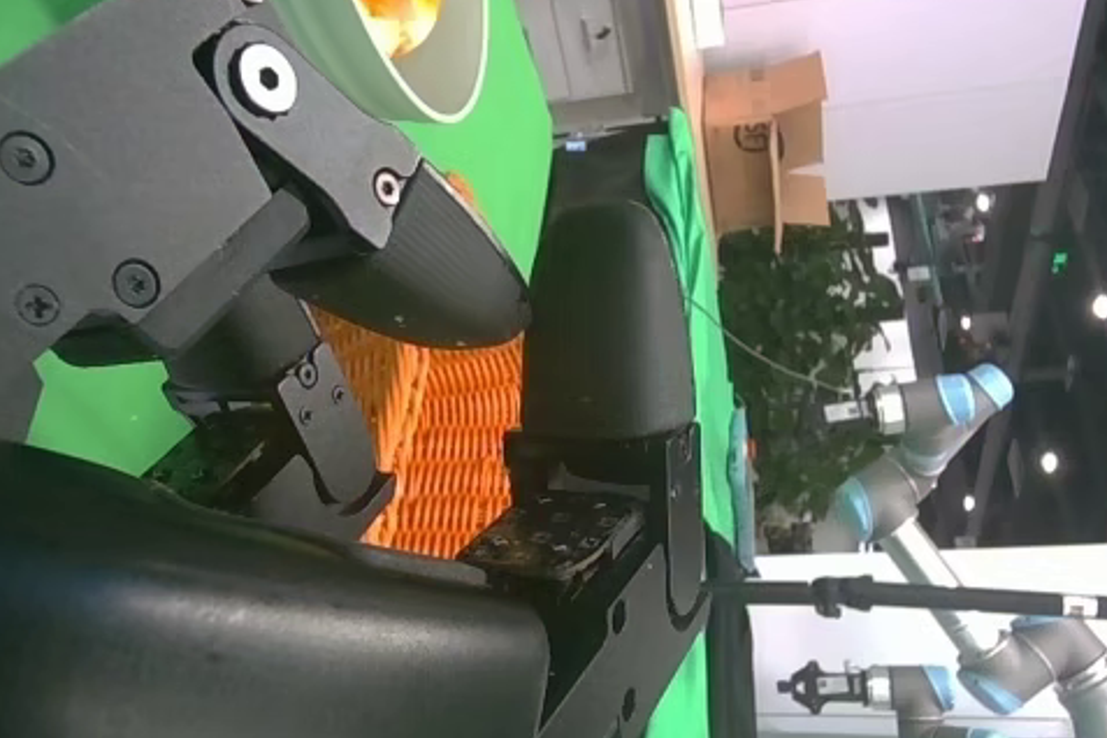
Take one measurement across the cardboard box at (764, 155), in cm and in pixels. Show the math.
Actual span ≈ 44.6 cm
Edge pixels: (763, 69), (766, 227)
Apparent span = √((766 - 763)² + (227 - 69)²) = 158 px
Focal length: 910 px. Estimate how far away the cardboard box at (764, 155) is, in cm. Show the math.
Distance = focal length × actual span / apparent span = 910 × 44.6 / 158 = 256.9 cm
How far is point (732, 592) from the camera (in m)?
0.94
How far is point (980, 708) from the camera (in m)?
1.68
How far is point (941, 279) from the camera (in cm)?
593.0
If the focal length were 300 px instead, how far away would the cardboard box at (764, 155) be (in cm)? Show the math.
Distance = focal length × actual span / apparent span = 300 × 44.6 / 158 = 84.7 cm
